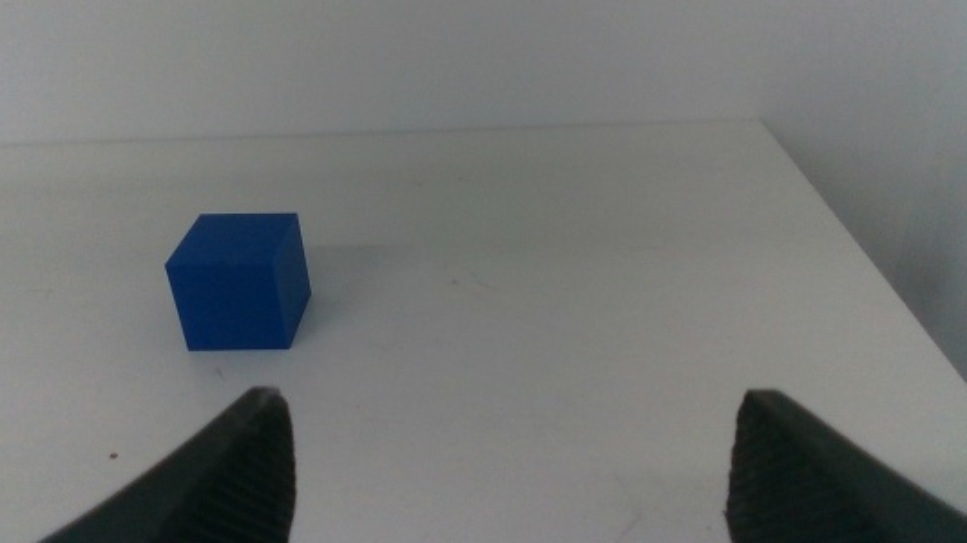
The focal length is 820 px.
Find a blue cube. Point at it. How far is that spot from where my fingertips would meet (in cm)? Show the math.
Where the fingertips would meet: at (516, 440), depth ≈ 11.9 cm
Blue cube: at (239, 281), depth ≈ 39.1 cm
Ahead = object depth - fingertip depth = 39.1 - 11.9 = 27.2 cm
Right of the fingertips ≈ -11.7 cm
Down from the fingertips ≈ -0.4 cm
Total distance = sqrt(ahead^2 + right^2 + down^2) = sqrt(27.2^2 + (-11.7)^2 + (-0.4)^2) = 29.6 cm
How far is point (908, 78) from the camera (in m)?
0.629
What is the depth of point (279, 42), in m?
0.621
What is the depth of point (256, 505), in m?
0.099
